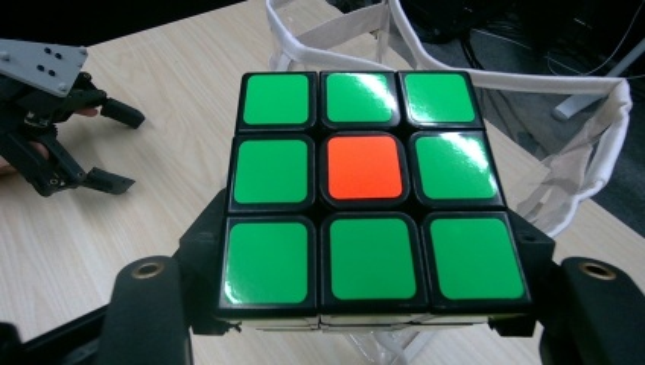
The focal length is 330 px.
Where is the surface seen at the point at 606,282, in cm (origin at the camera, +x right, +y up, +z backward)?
(5.4, -1.9, -6.2)

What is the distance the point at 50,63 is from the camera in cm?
26.3

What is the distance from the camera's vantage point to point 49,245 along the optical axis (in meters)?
0.304

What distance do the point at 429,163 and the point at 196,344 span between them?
0.274 meters

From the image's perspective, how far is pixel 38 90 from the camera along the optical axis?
10.35 inches

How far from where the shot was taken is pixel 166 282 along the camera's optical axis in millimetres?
63

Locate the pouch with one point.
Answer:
(584, 143)

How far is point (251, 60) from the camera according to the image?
481 millimetres

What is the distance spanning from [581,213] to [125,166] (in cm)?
53.5

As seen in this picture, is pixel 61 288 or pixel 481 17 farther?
pixel 481 17

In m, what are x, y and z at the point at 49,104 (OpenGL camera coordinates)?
(-0.228, 0.065, -0.275)

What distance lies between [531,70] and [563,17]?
0.888 ft

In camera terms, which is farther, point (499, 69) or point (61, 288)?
point (499, 69)

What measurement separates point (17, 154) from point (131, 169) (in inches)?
3.92

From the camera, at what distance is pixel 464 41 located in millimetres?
1727

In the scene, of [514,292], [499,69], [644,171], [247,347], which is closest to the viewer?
[514,292]

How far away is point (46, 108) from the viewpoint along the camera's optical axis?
276 millimetres

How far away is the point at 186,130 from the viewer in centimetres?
39.7

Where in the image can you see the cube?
(365, 195)
